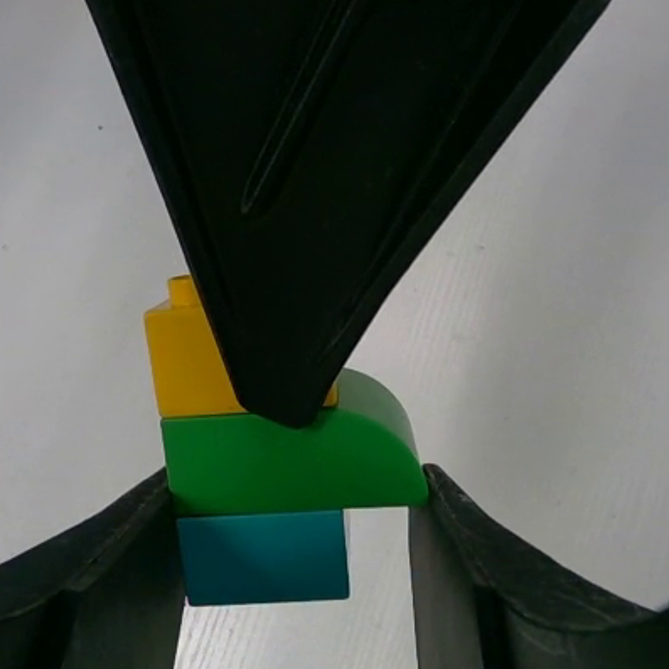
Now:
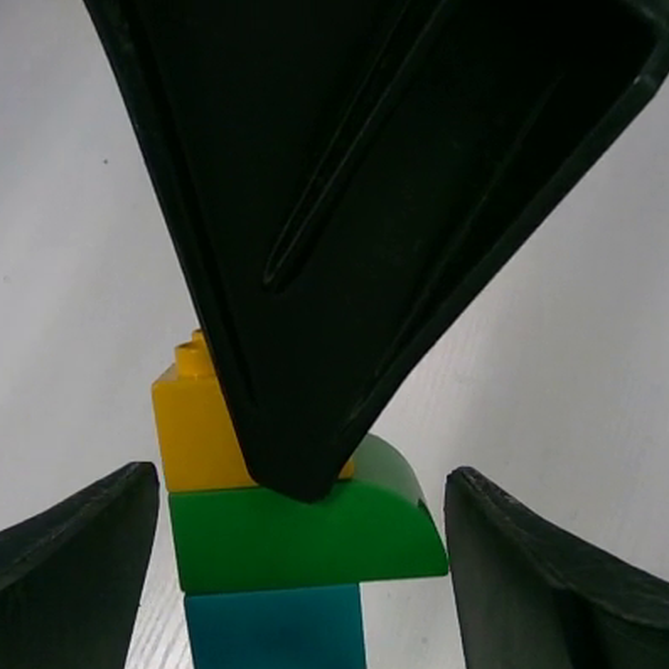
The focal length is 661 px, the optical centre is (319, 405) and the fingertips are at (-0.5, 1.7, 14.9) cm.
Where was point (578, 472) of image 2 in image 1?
[577, 428]
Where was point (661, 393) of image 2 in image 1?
[662, 347]
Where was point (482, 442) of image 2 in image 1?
[480, 399]
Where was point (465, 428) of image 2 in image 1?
[463, 386]
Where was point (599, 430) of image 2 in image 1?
[598, 385]
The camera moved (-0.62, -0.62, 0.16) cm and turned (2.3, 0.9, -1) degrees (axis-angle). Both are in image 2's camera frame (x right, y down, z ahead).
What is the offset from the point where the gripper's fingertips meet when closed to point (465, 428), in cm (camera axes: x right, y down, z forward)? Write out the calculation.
Match in image 1: (463, 386)
Lens distortion: small
Without the rotation = (463, 386) rotated by (-2.3, -0.9, 1) degrees = (452, 415)
Parallax in x = 452 - 465 = -13 px
Pixels from centre = 452 - 319 = 133 px
Depth = (focal length · move right - pixels from centre · move ahead) / parallax = (661 · (-0.62) - 133 · 0.16) / (-13) = (-409.82 - 21.28) / (-13) = -431.1 / (-13) = 33.2 cm
Right of the camera = (x - centre x) · depth / focal length = (465 - 319) · 33.2 / 661 = 7.3 cm
Down from the camera = (y - centre y) · depth / focal length = (428 - 405) · 33.2 / 661 = 1.2 cm
From the fingertips = (right, down, depth) - fingertips = (7.3, 1.2, 33.2) - (-0.5, 1.7, 14.9) = (7.8, -0.5, 18.3) cm
Between the fingers? no
